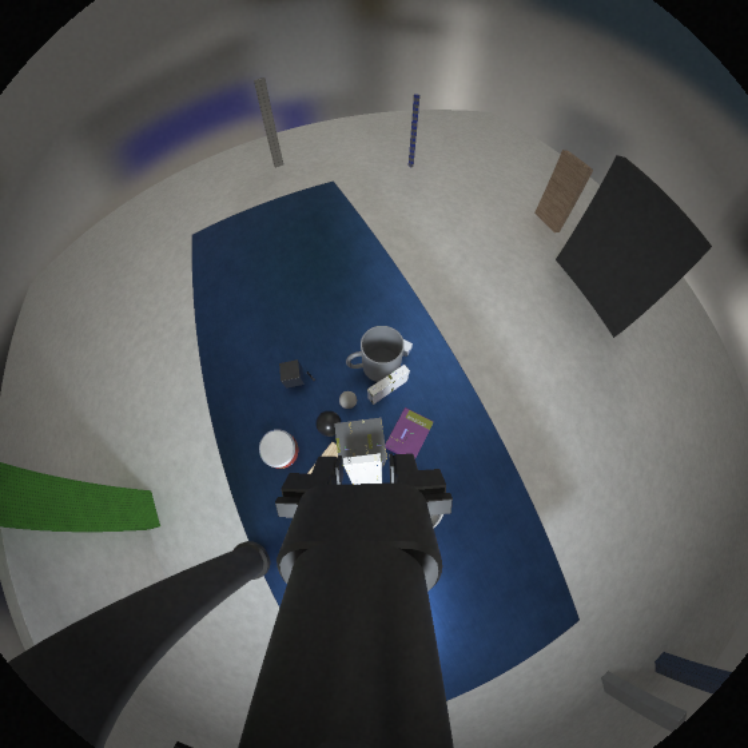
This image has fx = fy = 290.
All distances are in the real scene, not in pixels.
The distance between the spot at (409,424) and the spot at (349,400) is 14.0 centimeters.
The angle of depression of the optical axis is 68 deg.
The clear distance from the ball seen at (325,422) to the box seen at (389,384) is 7.9 centimeters.
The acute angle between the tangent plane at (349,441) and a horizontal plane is 0 deg.
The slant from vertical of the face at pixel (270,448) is 90 deg.
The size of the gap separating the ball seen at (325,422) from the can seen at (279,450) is 5.7 centimeters.
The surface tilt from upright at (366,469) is 12 deg.
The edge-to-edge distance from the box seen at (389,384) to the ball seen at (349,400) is 2.6 centimeters.
